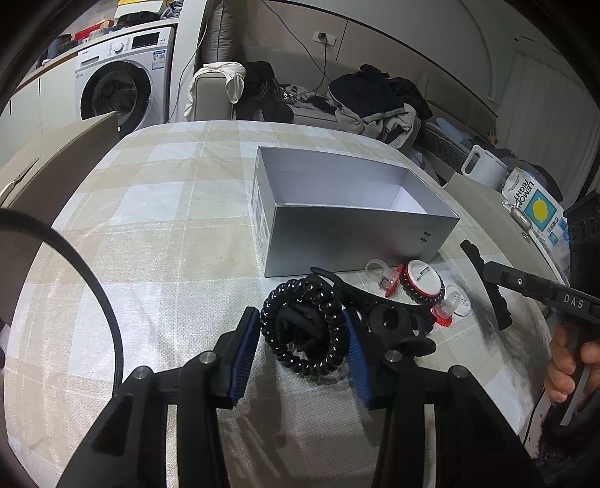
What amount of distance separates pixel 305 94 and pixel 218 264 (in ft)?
4.557

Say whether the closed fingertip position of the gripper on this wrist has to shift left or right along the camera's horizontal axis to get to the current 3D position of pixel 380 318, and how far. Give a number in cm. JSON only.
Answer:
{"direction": "right", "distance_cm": 5.0}

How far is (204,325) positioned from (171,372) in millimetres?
64

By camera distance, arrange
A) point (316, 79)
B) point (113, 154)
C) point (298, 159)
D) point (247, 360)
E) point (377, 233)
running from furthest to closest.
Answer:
point (316, 79), point (113, 154), point (298, 159), point (377, 233), point (247, 360)

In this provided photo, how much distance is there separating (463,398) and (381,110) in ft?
4.570

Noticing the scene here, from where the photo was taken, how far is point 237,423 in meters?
0.097

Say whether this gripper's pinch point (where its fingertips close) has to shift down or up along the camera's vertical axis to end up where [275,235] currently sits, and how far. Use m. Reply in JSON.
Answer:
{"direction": "up", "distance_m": 0.048}

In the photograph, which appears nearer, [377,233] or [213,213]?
[377,233]

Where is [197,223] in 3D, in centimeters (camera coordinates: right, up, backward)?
(-9.4, 3.1, -19.6)

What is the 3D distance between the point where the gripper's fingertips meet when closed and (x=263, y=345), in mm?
30

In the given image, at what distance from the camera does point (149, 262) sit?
15.5 centimetres

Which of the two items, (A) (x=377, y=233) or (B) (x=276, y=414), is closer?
(B) (x=276, y=414)

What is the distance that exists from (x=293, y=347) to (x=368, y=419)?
0.219ft

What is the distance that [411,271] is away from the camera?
0.640 ft

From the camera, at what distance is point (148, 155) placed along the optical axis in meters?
0.276

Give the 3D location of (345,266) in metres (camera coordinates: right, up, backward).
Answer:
(0.037, -0.008, -0.185)

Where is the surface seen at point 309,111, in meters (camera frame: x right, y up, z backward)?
(0.049, 0.777, -1.066)

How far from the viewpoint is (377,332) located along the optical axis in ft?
0.414

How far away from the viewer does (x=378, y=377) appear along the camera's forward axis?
0.069m

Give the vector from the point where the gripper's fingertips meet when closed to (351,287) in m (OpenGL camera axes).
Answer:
(0.038, 0.012, -0.034)

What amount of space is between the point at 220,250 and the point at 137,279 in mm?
72

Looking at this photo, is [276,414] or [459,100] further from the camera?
[459,100]

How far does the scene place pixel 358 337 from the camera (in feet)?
0.300

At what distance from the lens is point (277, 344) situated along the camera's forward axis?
0.396 feet

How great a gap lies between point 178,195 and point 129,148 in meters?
0.213

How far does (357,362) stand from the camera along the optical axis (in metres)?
0.082

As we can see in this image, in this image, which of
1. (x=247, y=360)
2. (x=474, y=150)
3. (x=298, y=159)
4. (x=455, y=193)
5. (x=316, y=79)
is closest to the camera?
(x=247, y=360)
